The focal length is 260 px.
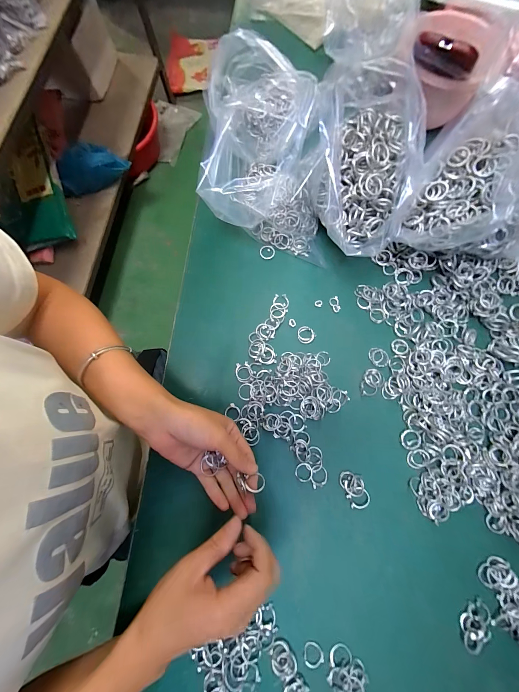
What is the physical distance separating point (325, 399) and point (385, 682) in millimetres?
288

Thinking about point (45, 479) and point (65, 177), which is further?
point (65, 177)

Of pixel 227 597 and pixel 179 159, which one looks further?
pixel 179 159

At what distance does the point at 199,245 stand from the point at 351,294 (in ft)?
0.775

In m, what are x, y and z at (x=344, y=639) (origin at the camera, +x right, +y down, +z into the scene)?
(0.090, 0.312, 0.279)

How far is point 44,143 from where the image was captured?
3.029ft

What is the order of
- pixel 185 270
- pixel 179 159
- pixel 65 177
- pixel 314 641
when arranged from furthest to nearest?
pixel 179 159
pixel 65 177
pixel 185 270
pixel 314 641

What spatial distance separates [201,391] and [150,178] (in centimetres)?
138.0

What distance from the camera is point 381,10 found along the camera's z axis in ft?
1.288

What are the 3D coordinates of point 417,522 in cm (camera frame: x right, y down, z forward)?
(18.2, 20.2, 30.1)

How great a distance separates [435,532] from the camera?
0.981 feet

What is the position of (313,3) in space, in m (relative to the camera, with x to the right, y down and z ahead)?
(0.100, -0.640, 0.491)

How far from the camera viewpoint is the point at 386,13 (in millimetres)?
389

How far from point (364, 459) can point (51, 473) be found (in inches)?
12.20

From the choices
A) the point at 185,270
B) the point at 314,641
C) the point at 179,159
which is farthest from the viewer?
the point at 179,159

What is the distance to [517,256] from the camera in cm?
36.9

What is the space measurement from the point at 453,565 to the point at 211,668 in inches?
10.98

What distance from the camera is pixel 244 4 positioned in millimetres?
560

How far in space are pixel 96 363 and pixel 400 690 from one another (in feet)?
1.487

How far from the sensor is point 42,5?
2.338 ft

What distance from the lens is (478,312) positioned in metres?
0.354

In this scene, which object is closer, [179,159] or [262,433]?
[262,433]

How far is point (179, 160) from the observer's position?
1311 mm
